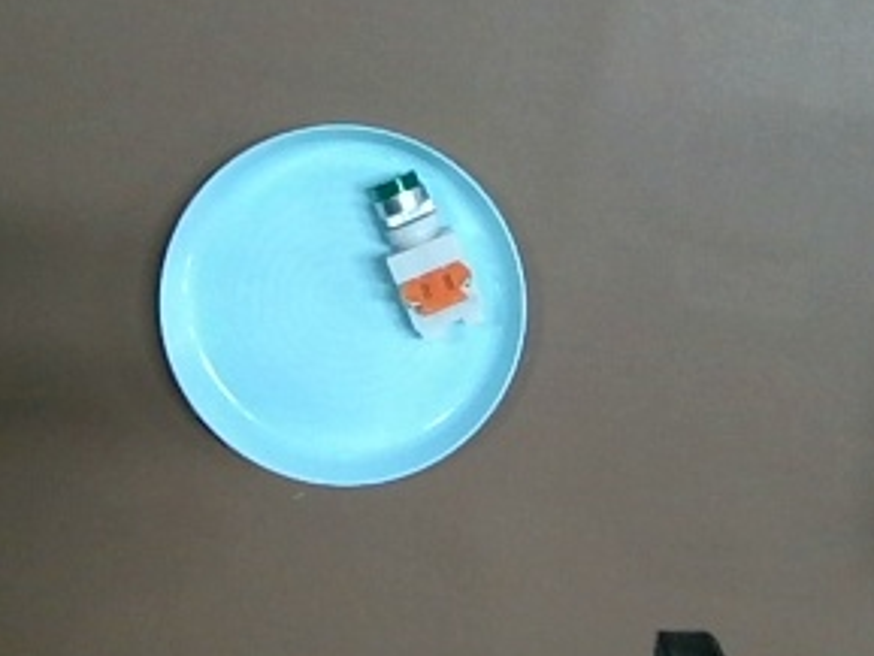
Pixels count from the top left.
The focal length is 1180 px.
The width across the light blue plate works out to 18.4 centimeters.
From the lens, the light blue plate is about 60.4 centimeters away.
